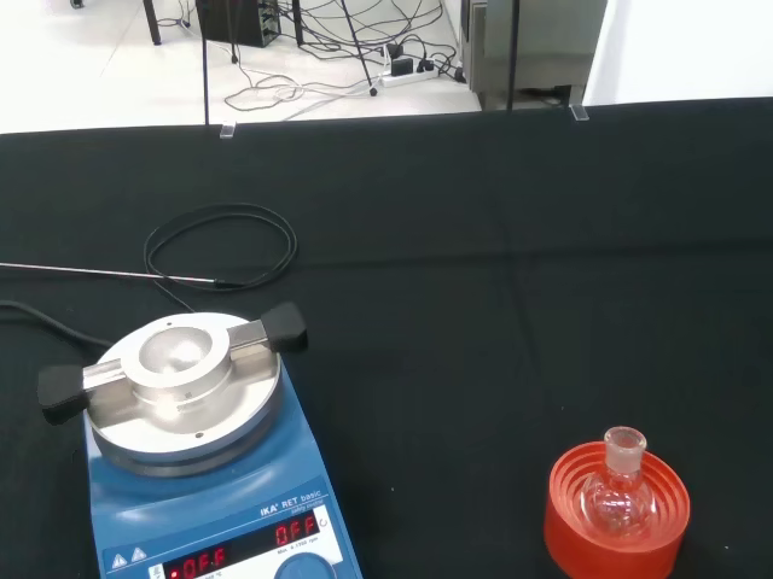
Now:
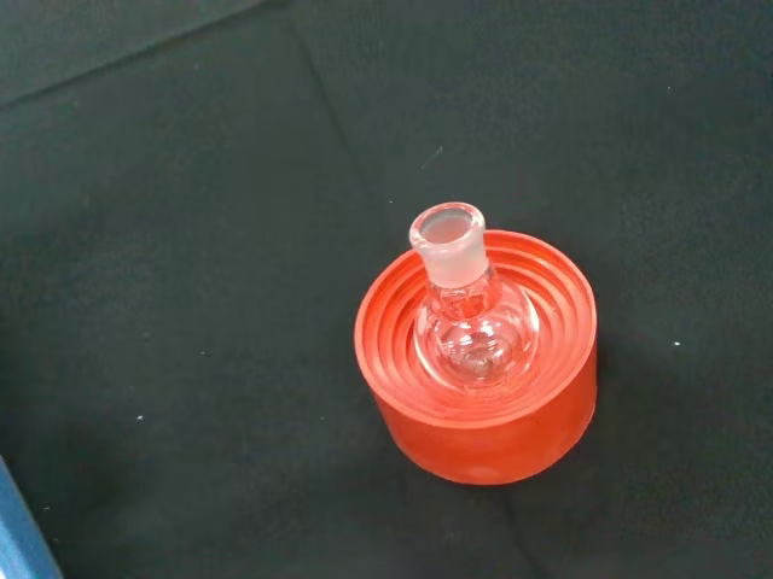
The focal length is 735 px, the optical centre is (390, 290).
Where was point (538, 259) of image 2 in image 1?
[661, 474]
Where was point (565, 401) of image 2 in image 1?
[661, 554]
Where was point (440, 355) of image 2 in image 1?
[592, 507]
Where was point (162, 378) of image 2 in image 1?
[410, 468]
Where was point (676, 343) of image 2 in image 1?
[726, 546]
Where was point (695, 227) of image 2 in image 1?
[752, 486]
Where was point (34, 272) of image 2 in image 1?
[336, 378]
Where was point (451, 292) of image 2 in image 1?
[615, 474]
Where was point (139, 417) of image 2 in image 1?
[392, 489]
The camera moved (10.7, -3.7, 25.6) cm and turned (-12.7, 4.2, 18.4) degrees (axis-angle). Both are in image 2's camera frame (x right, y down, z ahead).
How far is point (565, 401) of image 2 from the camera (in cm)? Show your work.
Same point in image 1: (661, 554)
Lens distortion: small
Corrected for the turn = (661, 554) rotated by (12.7, -4.2, -18.4) degrees = (632, 297)
Disparity in y = 297 - 401 = -104 px
Pixels from centre = 297 - 290 = 7 px
Depth = (focal length * move down - pixels from centre * move ahead) / disparity = (735 * (-3.7) - 7 * 25.6) / (-104) = (-2719.5 - 179.2) / (-104) = -2898.7 / (-104) = 27.9 cm
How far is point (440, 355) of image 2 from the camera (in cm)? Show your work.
Same point in image 1: (592, 507)
Lens distortion: small
Corrected for the turn = (592, 507) rotated by (12.7, -4.2, -18.4) degrees = (560, 276)
Disparity in x = 560 - 440 = 120 px
Pixels from centre = 560 - 390 = 170 px
Depth = (focal length * move right - pixels from centre * move ahead) / disparity = (735 * 10.7 - 170 * 25.6) / 120 = (7864.5 - 4352) / 120 = 3512.5 / 120 = 29.3 cm
